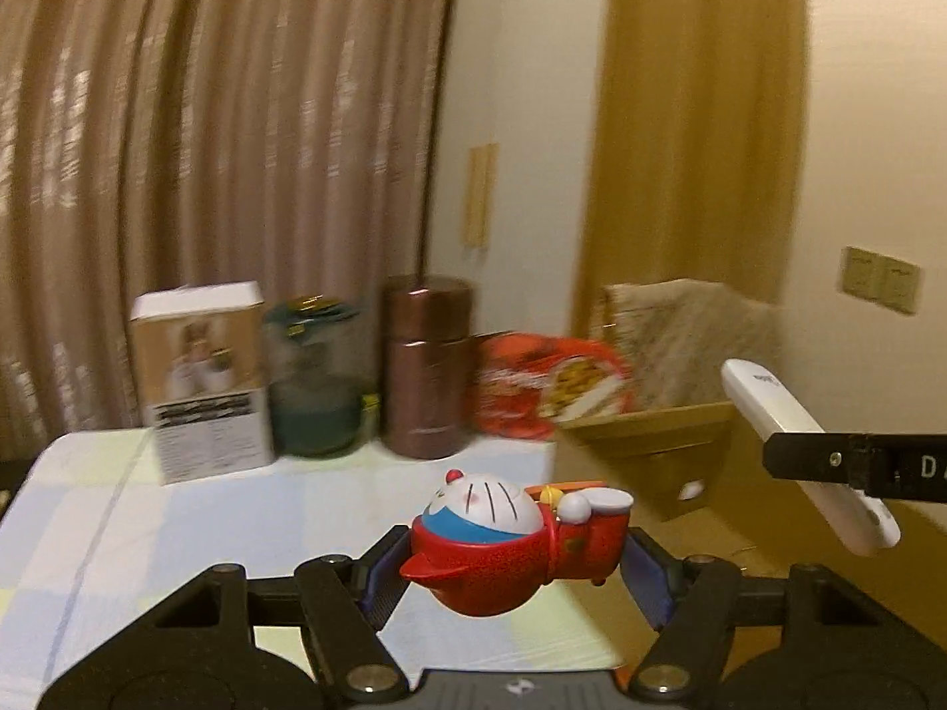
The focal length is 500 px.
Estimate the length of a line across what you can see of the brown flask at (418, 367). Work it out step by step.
Real span ~ 10.0 cm
Endpoints: (384, 367), (473, 367)
Span in pixels = 473 - 384 = 89 px
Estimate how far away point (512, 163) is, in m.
0.84
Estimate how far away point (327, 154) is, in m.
1.13
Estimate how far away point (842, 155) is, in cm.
70.8
